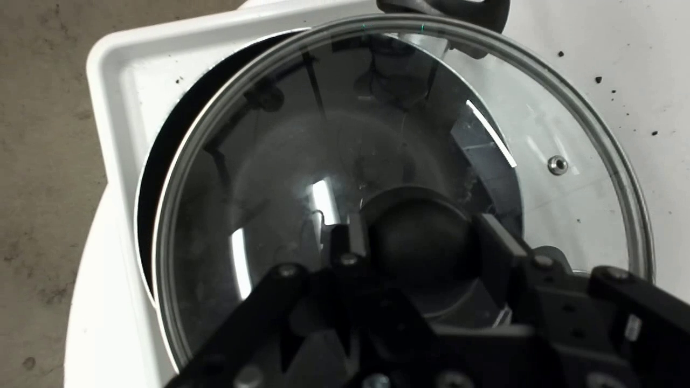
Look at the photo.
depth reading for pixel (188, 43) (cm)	33.6
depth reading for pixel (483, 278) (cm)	15.6
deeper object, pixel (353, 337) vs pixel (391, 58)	pixel (391, 58)
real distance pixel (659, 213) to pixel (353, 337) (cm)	37.1
